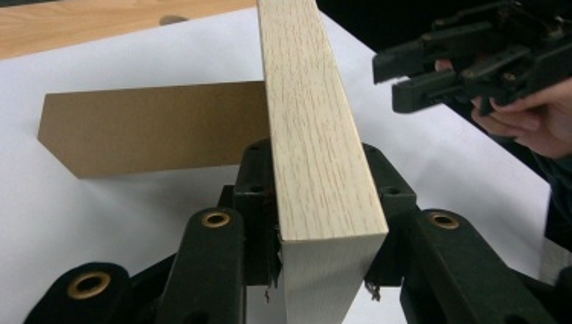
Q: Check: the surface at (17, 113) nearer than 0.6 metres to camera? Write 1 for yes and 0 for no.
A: 1
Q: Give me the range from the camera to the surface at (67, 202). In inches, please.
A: ~9 inches
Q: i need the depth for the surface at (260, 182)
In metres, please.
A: ~0.08 metres
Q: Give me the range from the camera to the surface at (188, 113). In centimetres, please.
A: ~23 centimetres
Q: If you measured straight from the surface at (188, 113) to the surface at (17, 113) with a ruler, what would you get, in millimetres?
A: ~142 millimetres
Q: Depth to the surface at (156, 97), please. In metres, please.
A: ~0.22 metres
